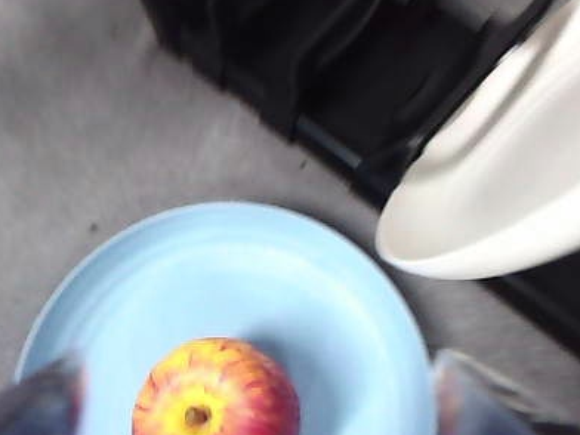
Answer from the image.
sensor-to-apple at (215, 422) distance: 26 cm
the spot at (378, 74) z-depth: 37 cm
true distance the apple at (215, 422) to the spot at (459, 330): 14 cm
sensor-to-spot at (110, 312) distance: 34 cm
